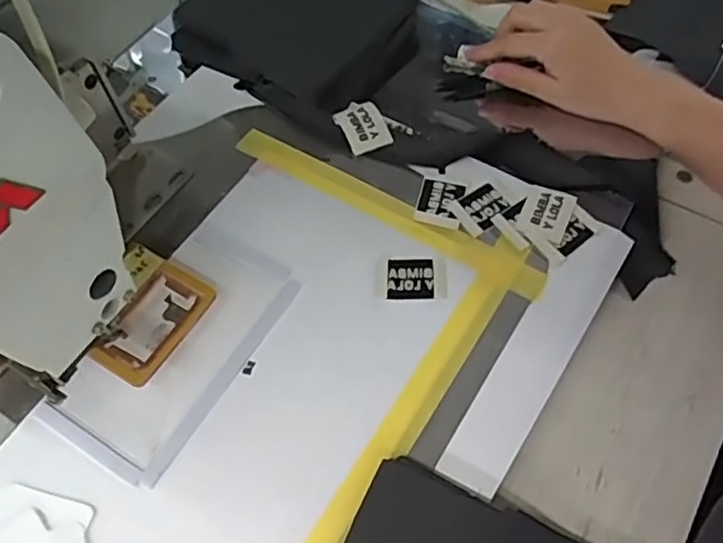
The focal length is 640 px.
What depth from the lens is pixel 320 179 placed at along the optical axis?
0.503 metres

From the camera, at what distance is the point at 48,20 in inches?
30.28

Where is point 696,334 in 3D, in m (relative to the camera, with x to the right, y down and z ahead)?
(0.234, 0.044, 0.447)

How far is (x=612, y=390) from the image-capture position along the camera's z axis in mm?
429

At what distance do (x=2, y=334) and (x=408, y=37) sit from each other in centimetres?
44.6

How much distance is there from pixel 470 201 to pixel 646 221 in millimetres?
133

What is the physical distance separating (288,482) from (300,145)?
267mm

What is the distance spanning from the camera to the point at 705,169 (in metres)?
0.500

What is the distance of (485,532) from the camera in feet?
1.193

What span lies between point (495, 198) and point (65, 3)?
59.2cm

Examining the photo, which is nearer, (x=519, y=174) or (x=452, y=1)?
(x=519, y=174)

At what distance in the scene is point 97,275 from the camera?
1.081ft

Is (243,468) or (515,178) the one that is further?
(515,178)

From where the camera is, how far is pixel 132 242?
1.476ft

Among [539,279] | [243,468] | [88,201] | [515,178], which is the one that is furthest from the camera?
[515,178]

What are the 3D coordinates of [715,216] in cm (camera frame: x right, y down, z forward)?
(27.6, -4.3, 50.0)

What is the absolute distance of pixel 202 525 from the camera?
14.83 inches

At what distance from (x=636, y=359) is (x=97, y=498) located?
36.0 cm

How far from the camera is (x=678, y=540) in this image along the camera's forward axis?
15.02 inches

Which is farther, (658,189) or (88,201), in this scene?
(658,189)

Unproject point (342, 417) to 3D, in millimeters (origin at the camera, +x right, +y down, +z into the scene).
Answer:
(-12, 94, 412)

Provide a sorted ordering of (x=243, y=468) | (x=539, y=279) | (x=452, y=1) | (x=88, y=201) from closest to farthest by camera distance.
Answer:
(x=88, y=201), (x=243, y=468), (x=539, y=279), (x=452, y=1)

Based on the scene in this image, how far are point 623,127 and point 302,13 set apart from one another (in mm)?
332
